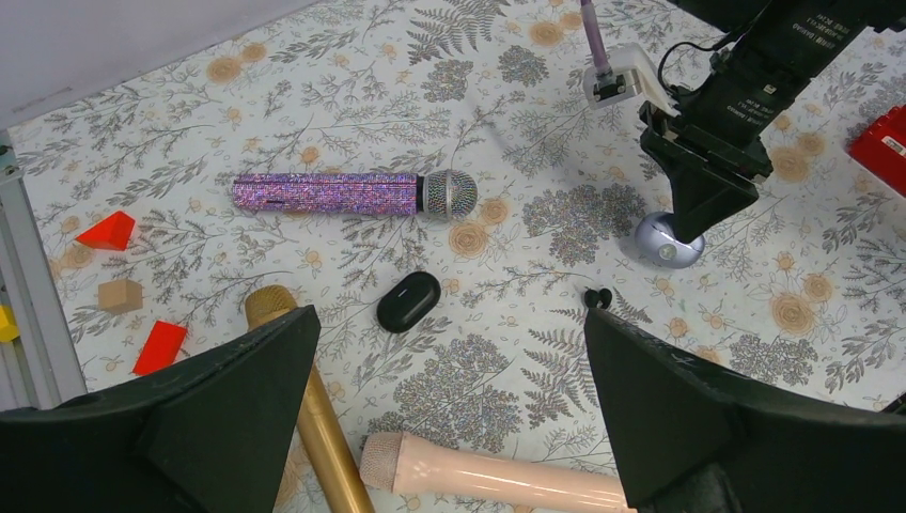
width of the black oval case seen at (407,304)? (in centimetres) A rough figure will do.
4 centimetres.
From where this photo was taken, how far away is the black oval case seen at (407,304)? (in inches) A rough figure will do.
17 inches.
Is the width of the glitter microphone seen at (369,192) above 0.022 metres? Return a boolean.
True
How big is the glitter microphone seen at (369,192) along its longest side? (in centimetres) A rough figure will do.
24 centimetres.
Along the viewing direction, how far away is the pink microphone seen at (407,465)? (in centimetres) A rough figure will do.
35 centimetres.
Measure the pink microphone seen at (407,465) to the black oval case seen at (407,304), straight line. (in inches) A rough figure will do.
5 inches.
